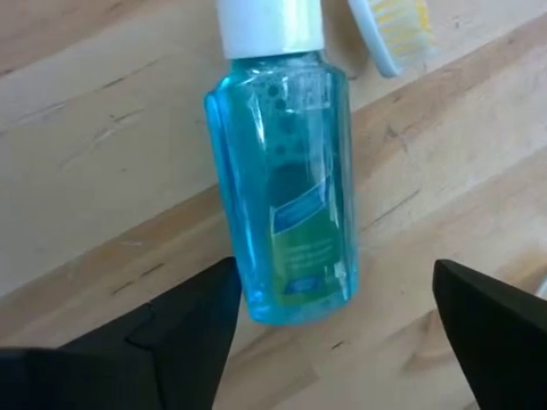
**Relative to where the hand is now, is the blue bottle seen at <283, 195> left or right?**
left

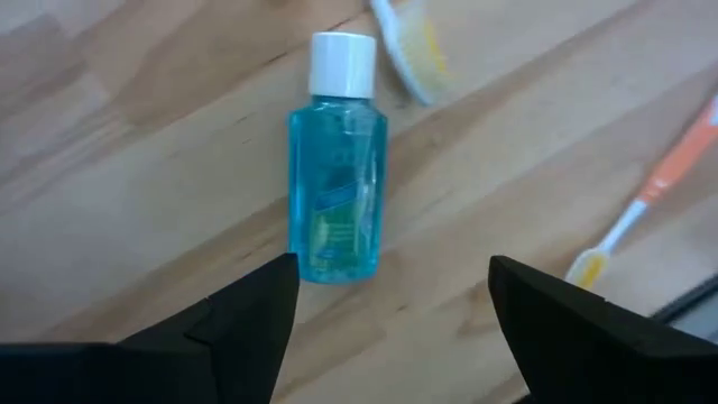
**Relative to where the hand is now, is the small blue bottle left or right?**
left

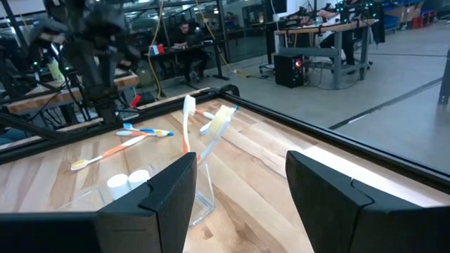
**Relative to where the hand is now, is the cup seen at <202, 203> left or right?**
left

